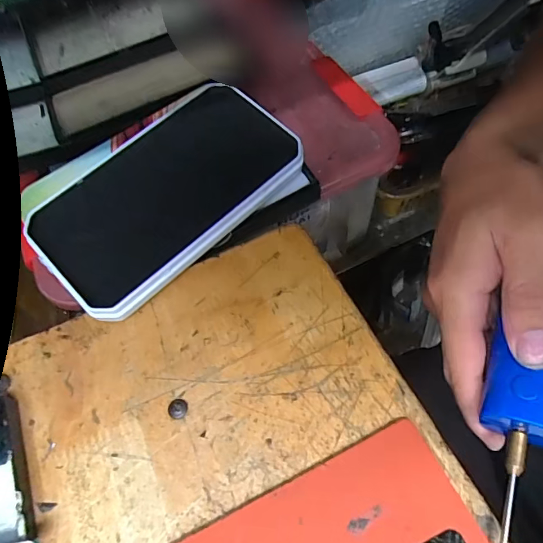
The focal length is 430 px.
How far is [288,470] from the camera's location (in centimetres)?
22.0

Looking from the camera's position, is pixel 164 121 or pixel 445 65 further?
pixel 445 65

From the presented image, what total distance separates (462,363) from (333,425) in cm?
7.4

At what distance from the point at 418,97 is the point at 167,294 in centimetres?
41.0

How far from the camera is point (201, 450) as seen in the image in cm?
22.8

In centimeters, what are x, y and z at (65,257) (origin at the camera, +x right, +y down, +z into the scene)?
(-12.9, -0.9, 27.1)

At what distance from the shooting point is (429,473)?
0.211 meters

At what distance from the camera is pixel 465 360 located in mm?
224

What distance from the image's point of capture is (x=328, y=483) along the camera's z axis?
210mm

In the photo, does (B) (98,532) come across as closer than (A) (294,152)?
Yes

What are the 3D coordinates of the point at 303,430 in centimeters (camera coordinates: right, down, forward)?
(1.7, 8.4, 22.9)

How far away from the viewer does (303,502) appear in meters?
0.207

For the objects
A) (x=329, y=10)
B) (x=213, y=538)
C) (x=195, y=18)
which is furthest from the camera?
(x=329, y=10)

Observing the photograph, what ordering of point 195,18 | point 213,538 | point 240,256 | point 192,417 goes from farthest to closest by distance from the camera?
1. point 195,18
2. point 240,256
3. point 192,417
4. point 213,538

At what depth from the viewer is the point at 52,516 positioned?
21.7cm

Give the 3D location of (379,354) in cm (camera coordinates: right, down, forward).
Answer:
(6.1, 4.7, 24.7)

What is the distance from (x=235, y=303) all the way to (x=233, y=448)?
0.084 m

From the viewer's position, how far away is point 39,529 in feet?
0.701

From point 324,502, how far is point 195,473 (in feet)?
0.218

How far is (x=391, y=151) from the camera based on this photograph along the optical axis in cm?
36.1

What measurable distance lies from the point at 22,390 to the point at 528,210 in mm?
288

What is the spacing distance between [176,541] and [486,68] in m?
0.573
